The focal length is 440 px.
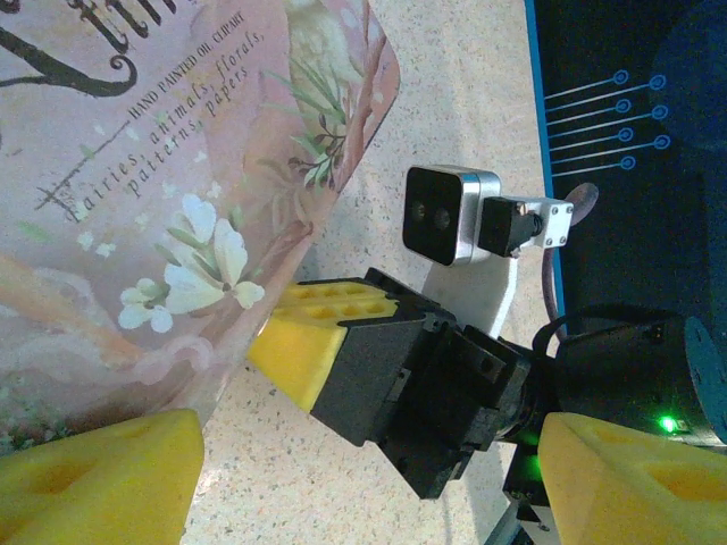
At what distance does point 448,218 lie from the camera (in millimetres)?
191

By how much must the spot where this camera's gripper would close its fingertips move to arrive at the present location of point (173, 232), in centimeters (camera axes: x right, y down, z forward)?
(-4.5, -4.3, 0.9)

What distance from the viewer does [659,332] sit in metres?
0.193

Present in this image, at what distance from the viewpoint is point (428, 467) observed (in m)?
0.172

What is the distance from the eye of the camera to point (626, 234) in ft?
1.951

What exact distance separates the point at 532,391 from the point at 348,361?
0.114 meters

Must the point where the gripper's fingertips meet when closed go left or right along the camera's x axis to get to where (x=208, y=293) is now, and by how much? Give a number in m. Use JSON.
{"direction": "left", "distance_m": 0.039}

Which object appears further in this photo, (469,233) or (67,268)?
(469,233)

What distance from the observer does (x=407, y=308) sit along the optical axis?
7.13 inches

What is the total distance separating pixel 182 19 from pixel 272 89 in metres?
0.028

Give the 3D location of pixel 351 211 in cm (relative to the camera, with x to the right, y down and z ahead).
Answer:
(-0.8, -3.8, 28.1)

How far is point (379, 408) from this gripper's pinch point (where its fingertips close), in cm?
9.0

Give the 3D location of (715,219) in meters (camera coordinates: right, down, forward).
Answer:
(0.429, -0.064, 0.534)

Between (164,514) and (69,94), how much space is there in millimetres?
82

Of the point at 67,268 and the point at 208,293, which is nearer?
the point at 67,268

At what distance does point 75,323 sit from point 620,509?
0.100 metres

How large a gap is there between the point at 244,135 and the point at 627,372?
0.184 metres

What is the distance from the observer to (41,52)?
8.2 centimetres

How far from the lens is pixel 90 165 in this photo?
8.8cm

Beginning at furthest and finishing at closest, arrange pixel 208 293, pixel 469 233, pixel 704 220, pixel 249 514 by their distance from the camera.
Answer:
1. pixel 704 220
2. pixel 249 514
3. pixel 469 233
4. pixel 208 293

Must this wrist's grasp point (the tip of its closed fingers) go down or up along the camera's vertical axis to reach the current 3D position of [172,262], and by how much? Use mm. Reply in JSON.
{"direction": "up", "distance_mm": 36}

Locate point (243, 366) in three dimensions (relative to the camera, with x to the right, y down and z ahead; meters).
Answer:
(-0.058, 0.046, 0.215)

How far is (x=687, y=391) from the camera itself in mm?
175

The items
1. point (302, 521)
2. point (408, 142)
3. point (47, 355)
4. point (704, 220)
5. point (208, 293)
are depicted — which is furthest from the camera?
point (704, 220)

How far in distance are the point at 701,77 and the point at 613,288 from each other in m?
0.277

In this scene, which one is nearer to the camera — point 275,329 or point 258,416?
point 275,329

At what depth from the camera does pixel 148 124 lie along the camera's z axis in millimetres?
98
